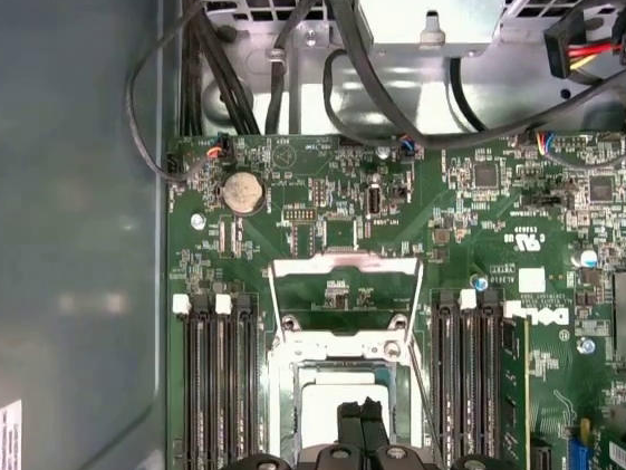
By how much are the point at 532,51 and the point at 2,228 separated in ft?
0.834

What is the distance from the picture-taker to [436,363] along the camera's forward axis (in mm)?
218

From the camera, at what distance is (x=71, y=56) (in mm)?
153

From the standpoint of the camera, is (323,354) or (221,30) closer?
(323,354)

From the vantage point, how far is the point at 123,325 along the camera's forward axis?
188 mm

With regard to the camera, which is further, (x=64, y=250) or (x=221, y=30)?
(x=221, y=30)

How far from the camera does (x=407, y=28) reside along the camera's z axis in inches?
5.65

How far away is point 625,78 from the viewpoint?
200 millimetres

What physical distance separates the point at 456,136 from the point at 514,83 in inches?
2.20

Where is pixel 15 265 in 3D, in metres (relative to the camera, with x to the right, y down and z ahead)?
(-0.084, 0.009, 0.126)

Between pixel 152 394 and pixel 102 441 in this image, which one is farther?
pixel 152 394

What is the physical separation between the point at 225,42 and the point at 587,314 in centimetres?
24.0

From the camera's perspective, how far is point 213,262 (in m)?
0.227

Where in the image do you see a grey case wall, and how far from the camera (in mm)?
(69, 239), 151 mm

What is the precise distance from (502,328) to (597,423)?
0.070 metres

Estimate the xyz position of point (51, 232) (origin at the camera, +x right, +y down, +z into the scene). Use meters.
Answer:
(-0.083, -0.001, 0.142)

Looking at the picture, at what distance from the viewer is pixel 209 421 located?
22.2 centimetres

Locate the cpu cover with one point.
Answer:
[347,261]

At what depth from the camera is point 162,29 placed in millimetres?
221
